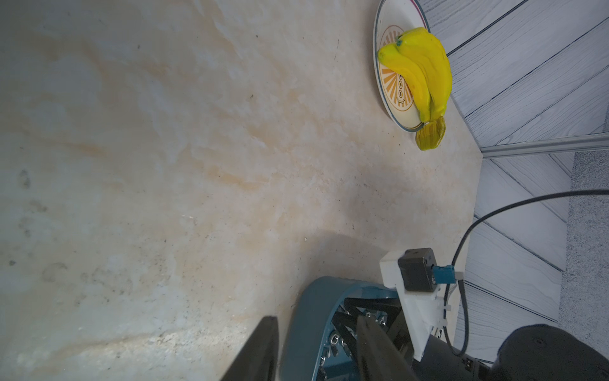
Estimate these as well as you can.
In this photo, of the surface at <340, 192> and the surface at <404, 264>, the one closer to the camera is the surface at <404, 264>.
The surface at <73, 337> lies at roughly 14 cm from the camera.
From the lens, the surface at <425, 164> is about 46 cm away.
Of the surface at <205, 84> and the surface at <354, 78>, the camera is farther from the surface at <354, 78>.
